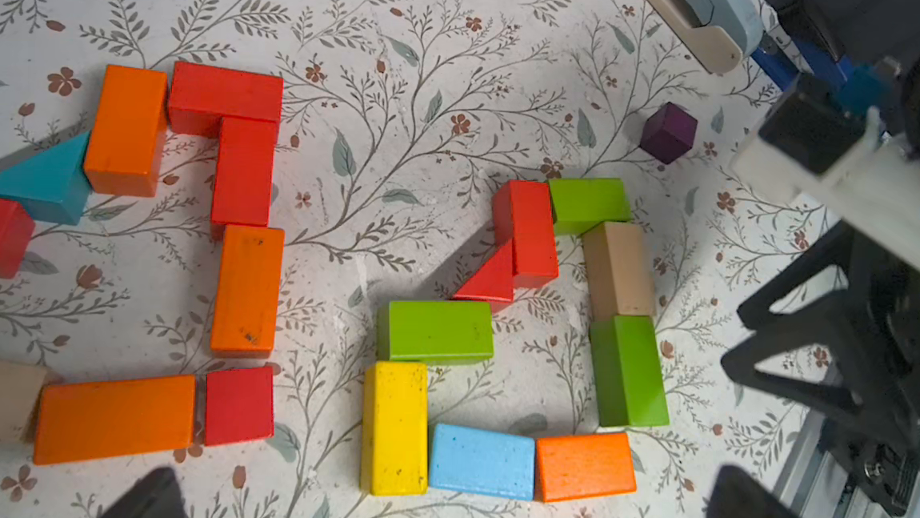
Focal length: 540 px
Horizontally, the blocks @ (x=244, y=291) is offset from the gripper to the left.
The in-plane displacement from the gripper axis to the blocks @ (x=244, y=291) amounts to 0.099 metres to the left and 0.077 metres down.
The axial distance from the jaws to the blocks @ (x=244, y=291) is 0.155 metres.
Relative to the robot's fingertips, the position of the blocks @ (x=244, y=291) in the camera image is higher.
